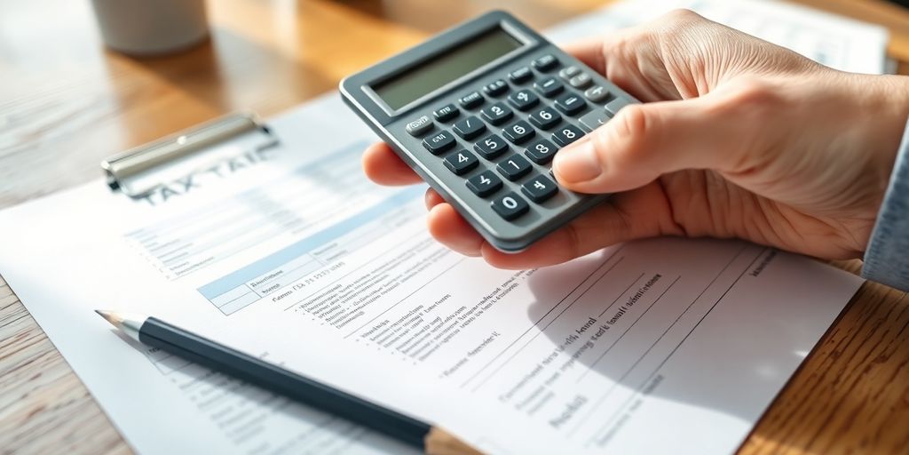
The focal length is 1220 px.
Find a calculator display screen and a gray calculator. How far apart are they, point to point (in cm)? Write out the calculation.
Calculator display screen: pixel (445, 68), depth: about 49.1 cm
Gray calculator: pixel (487, 123), depth: about 46.8 cm
Difference in the image plane: about 2.9 cm
Depth difference = 49.1 - 46.8 = 2.3 cm
Distance = sqrt(difference in the image plane^2 + depth difference^2) = sqrt(2.9^2 + 2.3^2) = 3.7 cm
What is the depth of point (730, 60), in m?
0.453
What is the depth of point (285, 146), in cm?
51.6
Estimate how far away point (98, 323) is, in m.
0.426
